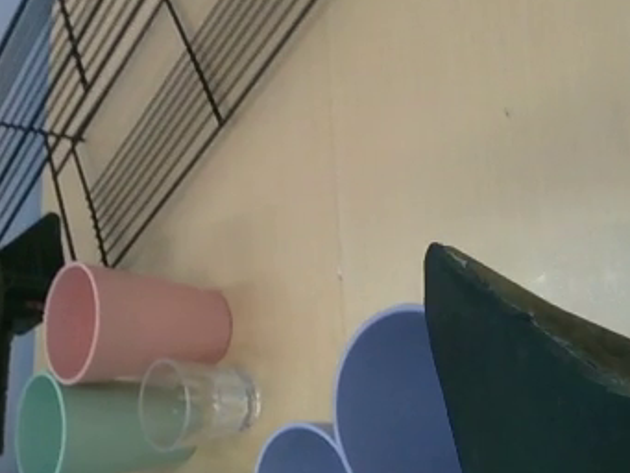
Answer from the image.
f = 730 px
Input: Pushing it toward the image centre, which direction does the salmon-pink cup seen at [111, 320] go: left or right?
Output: right
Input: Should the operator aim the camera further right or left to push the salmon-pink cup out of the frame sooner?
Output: right
